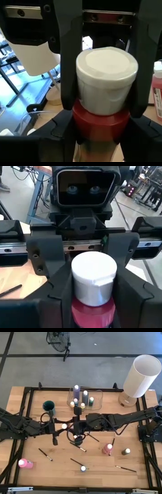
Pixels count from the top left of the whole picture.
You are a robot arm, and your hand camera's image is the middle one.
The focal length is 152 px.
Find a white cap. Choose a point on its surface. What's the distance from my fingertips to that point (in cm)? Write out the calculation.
Where the fingertips would meet: pixel (93, 268), depth ≈ 10.9 cm
White cap: pixel (93, 277), depth ≈ 8.1 cm
Ahead = object depth − fingertip depth = 8.1 − 10.9 = -2.8 cm
Right of the fingertips ≈ -0.3 cm
Down from the fingertips ≈ 0.0 cm
Straight-line distance = √(ahead² + right² + down²) = √((-2.8)² + (-0.3)² + 0.0²) = 2.8 cm
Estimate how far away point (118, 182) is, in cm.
12.1
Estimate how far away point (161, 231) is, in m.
0.158
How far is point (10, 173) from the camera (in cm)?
305.0
